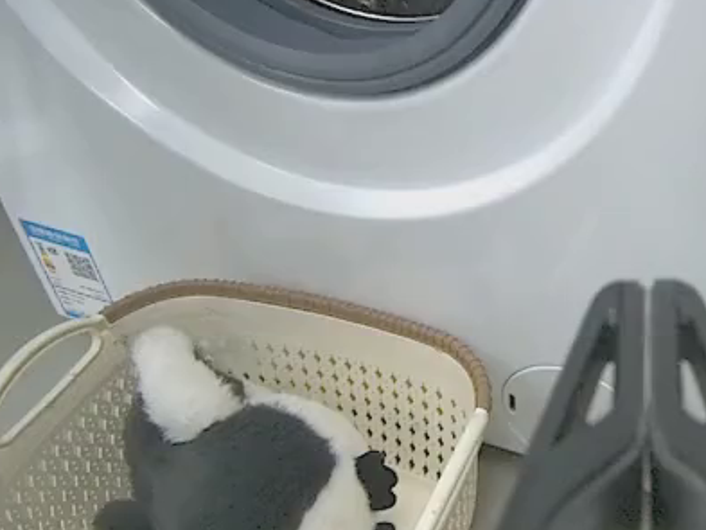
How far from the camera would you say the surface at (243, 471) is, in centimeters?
60.7cm.

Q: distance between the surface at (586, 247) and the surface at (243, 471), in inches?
10.3in.

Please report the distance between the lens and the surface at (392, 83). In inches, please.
21.6in.

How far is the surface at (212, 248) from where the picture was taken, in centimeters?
71.5cm.

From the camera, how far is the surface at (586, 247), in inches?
20.5in.

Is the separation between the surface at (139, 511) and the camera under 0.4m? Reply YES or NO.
NO.

